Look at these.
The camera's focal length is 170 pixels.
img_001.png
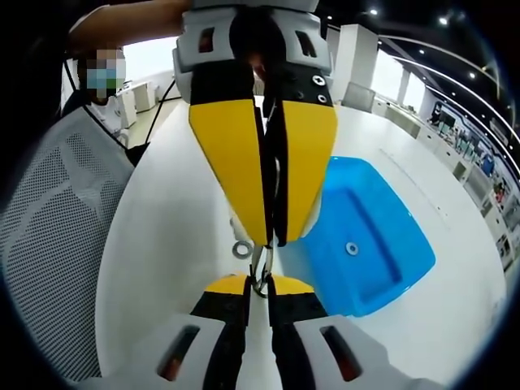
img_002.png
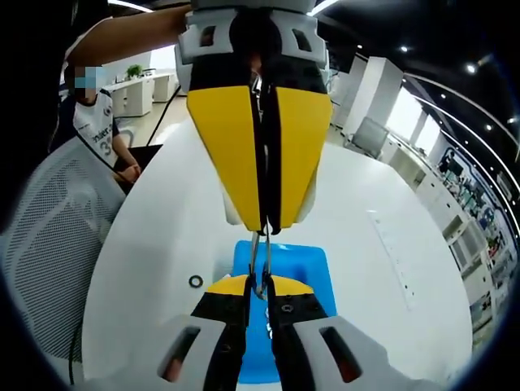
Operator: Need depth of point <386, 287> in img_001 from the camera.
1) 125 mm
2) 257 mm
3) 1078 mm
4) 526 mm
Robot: 1) 125 mm
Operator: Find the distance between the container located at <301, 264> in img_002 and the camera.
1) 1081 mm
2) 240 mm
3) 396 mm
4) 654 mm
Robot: 2) 240 mm
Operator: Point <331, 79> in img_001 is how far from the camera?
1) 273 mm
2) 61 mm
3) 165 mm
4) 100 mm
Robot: 2) 61 mm
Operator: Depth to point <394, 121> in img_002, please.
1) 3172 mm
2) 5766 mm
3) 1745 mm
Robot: 1) 3172 mm
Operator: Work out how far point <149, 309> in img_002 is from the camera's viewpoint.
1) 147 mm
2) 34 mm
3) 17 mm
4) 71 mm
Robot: 1) 147 mm
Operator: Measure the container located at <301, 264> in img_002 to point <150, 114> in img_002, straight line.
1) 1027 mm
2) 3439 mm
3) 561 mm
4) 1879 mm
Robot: 2) 3439 mm
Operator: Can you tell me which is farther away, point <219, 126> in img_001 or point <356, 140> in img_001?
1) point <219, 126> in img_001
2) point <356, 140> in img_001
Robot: 2) point <356, 140> in img_001
